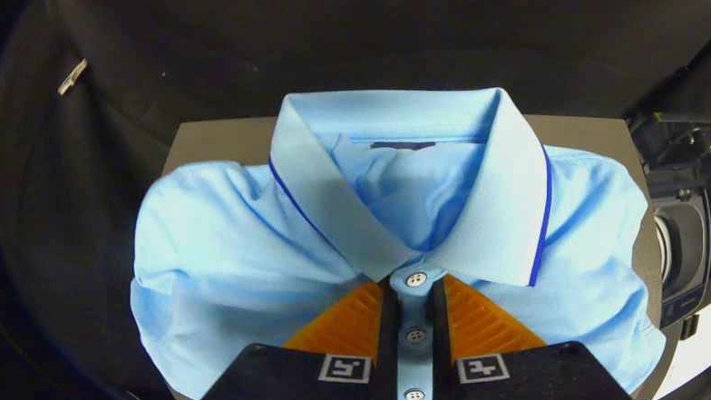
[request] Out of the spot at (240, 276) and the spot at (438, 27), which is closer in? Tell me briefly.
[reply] Going with the spot at (240, 276).
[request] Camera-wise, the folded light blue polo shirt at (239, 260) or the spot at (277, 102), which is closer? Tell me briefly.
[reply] The folded light blue polo shirt at (239, 260), it seems.
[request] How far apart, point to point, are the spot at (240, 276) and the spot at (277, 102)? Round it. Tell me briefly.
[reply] Straight line: 0.70 metres.
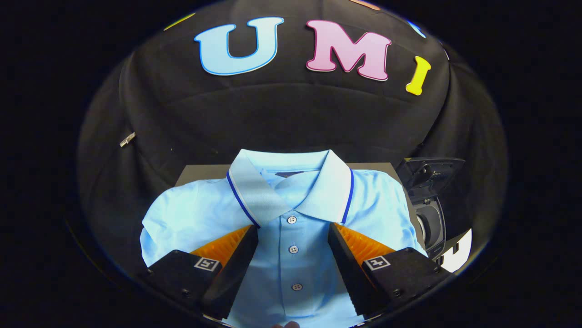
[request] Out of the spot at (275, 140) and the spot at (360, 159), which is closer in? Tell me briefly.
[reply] Going with the spot at (275, 140).
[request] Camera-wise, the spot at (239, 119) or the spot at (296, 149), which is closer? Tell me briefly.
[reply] The spot at (239, 119), it seems.
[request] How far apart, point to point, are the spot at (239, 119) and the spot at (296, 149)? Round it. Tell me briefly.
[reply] Straight line: 0.31 metres.
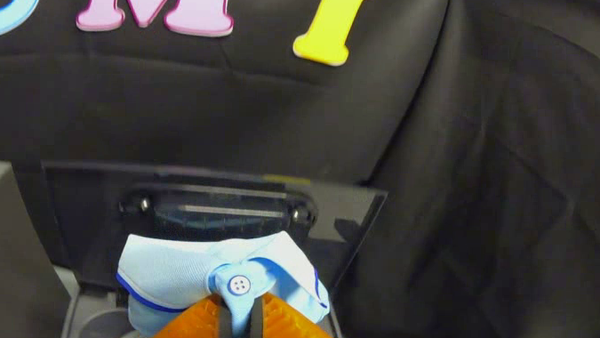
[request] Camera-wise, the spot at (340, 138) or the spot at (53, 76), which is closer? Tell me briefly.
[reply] The spot at (53, 76), it seems.
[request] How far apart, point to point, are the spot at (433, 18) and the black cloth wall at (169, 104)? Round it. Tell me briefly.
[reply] Straight line: 0.79 metres.
